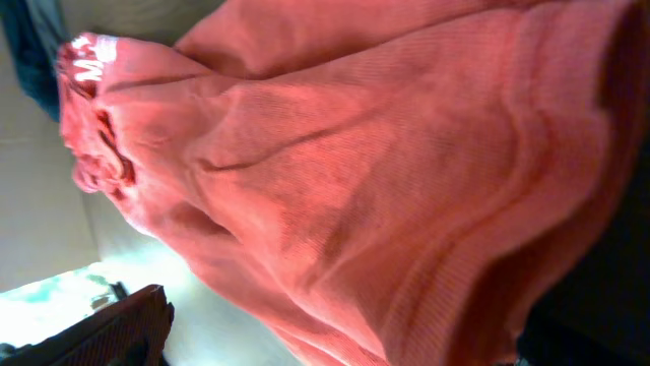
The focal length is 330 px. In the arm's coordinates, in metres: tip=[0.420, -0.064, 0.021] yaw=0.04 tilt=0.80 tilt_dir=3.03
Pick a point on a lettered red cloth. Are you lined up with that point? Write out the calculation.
Lettered red cloth: pixel (369, 151)
Going straight down, the gripper lands at: (321, 303)
Offset right in the image ~ 0.001 m
Offset up in the image ~ 0.042 m
Image right, in the arm's axes = (cos(yaw), sin(yaw)) = (cos(0.04), sin(0.04)) = (0.999, 0.040)
Image up, in the arm's axes = (-sin(yaw), cos(yaw)) = (-0.040, 0.999)
Move = offset right * image right + offset up * image up = 0.001 * (0.999, 0.040) + 0.042 * (-0.040, 0.999) = (-0.001, 0.042) m
New position = tip + move = (0.420, -0.064) + (-0.001, 0.042) = (0.419, -0.022) m
Distance to move = sqrt((-0.001)**2 + 0.042**2) = 0.042 m
Lined up (within 0.02 m)? 0.042 >= 0.02, so no
